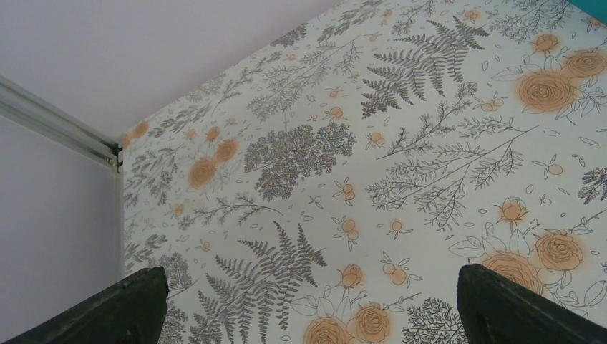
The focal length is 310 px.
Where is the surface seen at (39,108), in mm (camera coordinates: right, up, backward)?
(-354, 83, -409)

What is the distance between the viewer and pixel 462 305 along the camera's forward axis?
0.092m

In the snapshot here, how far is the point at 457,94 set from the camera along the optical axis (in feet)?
0.993

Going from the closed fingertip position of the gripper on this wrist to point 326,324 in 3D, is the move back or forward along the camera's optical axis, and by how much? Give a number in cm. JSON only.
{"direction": "forward", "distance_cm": 16.1}

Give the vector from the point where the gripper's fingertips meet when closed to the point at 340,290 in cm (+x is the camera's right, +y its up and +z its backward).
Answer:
(2.9, -6.7, -16.8)

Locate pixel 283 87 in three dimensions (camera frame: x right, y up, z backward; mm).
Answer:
(-26, 106, -393)

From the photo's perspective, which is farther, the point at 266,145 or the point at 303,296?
the point at 266,145

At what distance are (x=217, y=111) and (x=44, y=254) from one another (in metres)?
0.255

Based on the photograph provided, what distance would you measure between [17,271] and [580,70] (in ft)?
1.858

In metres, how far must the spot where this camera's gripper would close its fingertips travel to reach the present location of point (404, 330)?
0.180

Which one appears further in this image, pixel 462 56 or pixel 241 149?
pixel 241 149

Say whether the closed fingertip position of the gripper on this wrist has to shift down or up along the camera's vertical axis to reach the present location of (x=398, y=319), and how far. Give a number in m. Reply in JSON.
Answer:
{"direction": "down", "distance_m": 0.080}

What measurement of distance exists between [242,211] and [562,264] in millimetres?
276

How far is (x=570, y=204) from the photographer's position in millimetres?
231

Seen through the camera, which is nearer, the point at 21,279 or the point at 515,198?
the point at 515,198

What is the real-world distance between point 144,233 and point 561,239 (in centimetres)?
40.8

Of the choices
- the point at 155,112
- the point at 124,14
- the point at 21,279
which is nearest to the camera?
the point at 21,279

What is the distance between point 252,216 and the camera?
0.327 meters

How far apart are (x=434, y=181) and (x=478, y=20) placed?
195 mm

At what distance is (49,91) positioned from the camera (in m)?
0.409

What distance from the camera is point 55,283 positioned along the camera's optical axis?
1.100 feet

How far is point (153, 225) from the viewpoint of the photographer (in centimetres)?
37.1

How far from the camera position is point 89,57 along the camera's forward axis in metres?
0.392

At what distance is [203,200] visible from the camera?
1.181 ft

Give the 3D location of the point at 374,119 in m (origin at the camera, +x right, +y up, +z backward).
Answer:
(0.073, 0.054, -0.325)

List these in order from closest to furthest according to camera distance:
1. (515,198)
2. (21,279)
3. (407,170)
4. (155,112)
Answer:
1. (515,198)
2. (407,170)
3. (21,279)
4. (155,112)

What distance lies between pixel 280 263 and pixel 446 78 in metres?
0.248
